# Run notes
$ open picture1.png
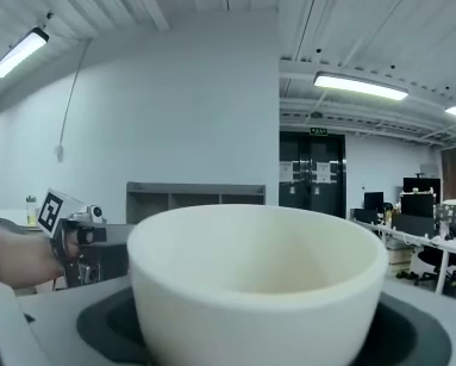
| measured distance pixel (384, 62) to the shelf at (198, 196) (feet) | 8.6 |
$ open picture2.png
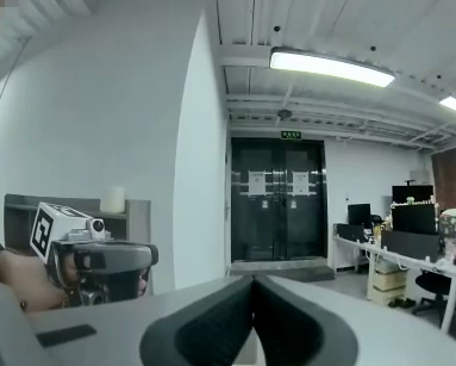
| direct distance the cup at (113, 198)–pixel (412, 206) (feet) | 7.9 |
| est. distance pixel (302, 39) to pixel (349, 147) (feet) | 9.1 |
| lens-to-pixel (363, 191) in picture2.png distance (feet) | 10.3 |
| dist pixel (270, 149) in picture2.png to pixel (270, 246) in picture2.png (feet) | 6.3 |
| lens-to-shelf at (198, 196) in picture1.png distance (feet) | 3.6 |
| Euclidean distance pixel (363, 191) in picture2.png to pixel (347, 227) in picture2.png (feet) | 4.0 |
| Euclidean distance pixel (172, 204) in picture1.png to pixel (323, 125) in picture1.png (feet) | 11.5 |
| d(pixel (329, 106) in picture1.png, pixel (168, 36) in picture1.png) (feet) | 8.4 |
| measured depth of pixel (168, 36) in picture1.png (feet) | 4.4 |
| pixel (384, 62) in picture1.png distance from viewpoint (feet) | 4.8 |
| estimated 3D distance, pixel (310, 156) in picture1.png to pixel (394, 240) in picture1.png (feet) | 7.9 |
